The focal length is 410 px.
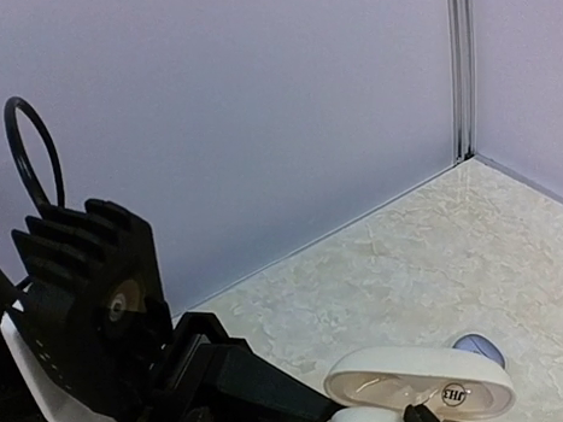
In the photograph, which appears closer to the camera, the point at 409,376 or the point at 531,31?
the point at 409,376

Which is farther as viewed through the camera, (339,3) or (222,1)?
(339,3)

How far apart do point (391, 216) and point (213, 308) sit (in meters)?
0.302

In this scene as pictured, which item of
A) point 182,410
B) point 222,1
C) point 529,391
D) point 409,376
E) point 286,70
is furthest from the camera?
point 286,70

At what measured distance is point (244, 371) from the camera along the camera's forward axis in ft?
0.438

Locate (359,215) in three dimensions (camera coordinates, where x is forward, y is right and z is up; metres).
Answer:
(0.717, 0.138, -0.007)

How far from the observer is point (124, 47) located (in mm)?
424

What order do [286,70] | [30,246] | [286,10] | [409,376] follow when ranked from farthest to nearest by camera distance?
[286,70] > [286,10] > [409,376] > [30,246]

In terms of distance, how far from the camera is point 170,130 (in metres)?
0.496

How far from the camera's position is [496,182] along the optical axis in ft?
2.063

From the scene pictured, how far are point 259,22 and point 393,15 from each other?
224 millimetres

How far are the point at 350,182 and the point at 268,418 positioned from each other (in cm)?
56.7

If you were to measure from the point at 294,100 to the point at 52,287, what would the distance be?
1.706 ft

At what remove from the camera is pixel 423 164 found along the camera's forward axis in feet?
2.430

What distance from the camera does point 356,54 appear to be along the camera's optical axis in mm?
571

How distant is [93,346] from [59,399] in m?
0.041

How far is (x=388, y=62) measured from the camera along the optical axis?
23.73 inches

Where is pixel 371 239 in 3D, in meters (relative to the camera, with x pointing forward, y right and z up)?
(0.592, 0.132, -0.041)

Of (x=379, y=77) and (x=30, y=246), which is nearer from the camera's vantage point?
(x=30, y=246)

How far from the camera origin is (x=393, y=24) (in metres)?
0.574

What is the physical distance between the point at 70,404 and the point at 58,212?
63mm

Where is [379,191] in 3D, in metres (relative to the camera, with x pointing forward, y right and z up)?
(0.712, 0.172, 0.035)

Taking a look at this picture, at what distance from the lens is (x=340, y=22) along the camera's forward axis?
0.534m
